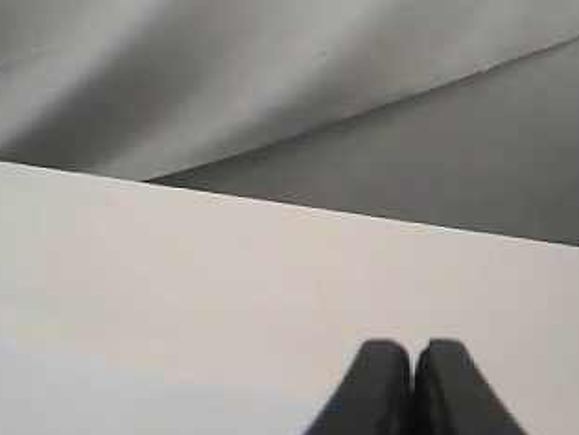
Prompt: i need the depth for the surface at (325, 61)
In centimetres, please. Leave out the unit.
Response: 101.1

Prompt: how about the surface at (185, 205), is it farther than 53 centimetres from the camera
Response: yes

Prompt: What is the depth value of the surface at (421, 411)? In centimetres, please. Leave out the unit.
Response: 9.8

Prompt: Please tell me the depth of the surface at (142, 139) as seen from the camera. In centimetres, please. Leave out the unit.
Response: 118.4

